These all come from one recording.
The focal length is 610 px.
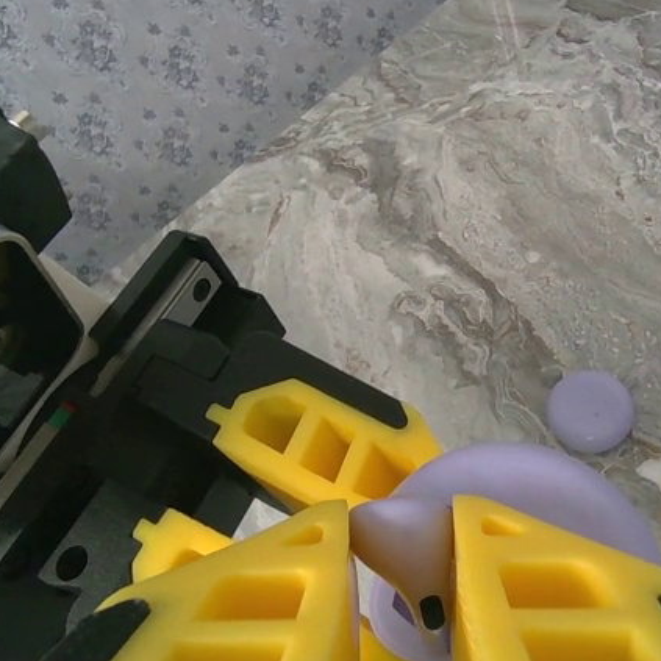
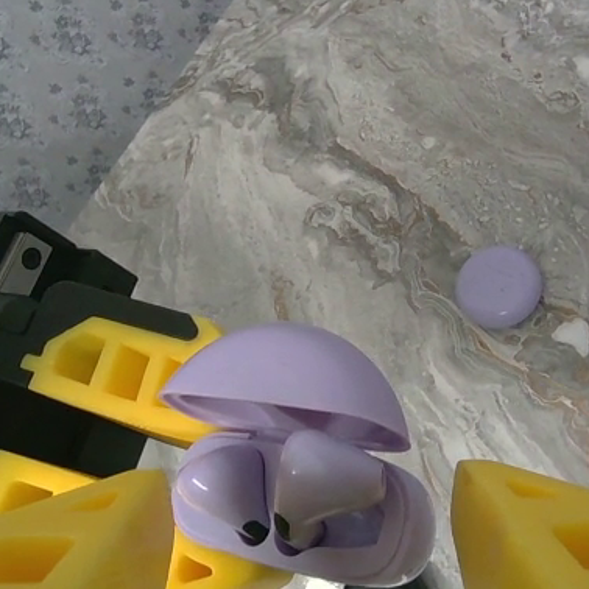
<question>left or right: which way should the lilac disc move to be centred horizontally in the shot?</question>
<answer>left</answer>
